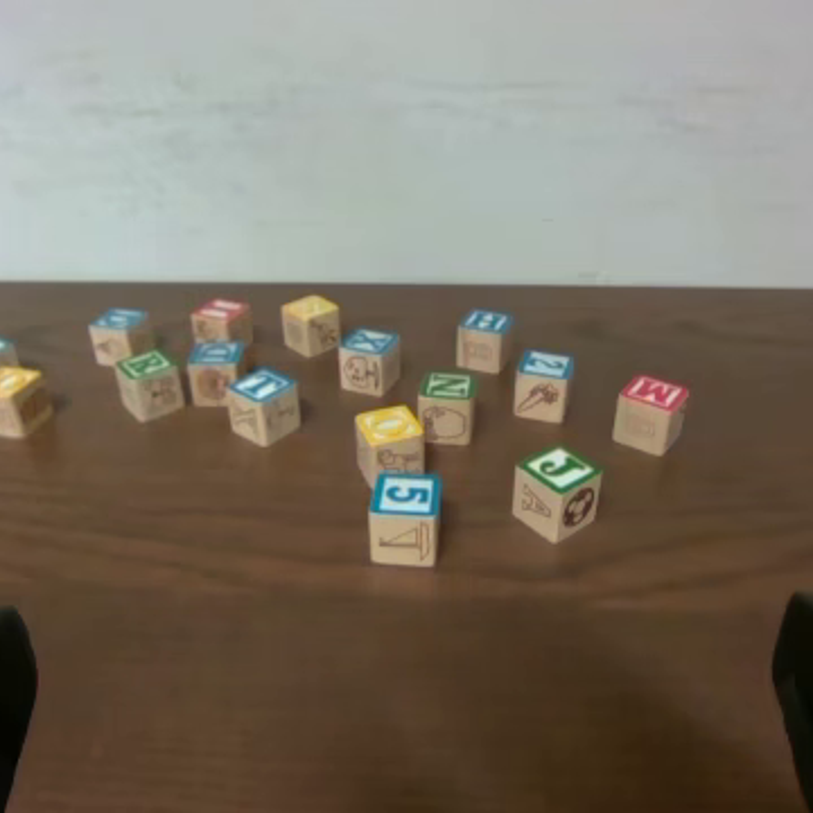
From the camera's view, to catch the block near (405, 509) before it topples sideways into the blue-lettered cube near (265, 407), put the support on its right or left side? left
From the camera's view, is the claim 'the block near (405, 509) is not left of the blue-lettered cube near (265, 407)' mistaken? no
